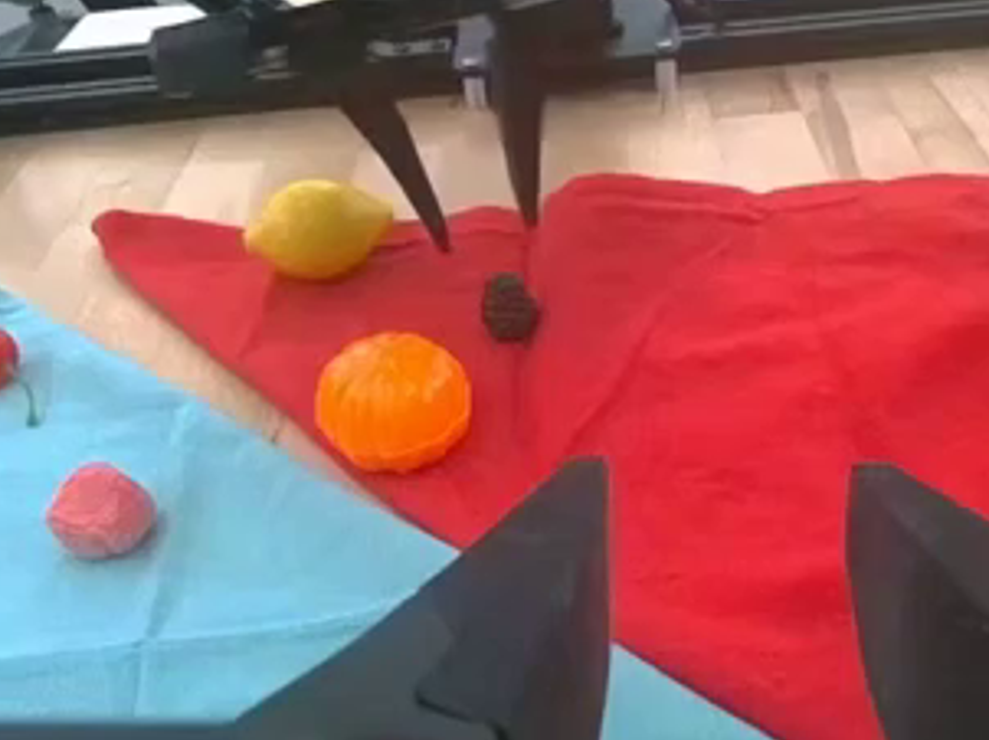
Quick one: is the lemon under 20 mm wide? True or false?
False
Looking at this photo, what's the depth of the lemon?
I'd estimate 449 mm.
